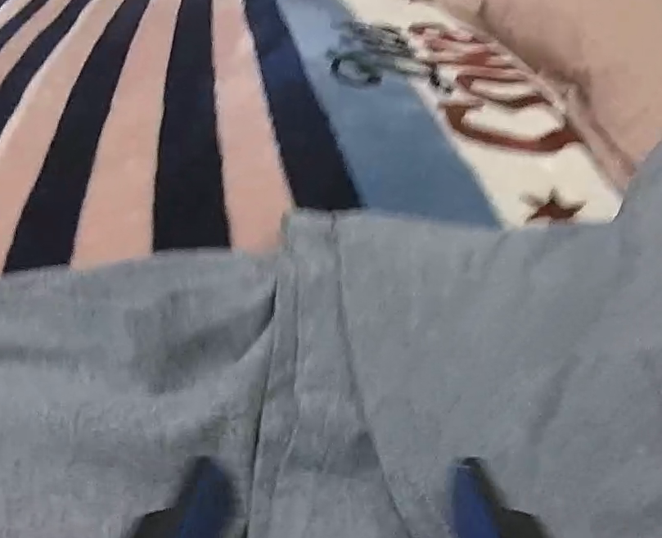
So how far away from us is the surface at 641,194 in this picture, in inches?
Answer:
7.7
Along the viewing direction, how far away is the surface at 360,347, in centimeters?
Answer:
15.3
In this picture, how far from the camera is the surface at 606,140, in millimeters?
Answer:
282
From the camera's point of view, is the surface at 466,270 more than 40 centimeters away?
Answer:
no
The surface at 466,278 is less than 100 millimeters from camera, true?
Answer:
no
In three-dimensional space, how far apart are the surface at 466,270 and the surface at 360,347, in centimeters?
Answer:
5.6
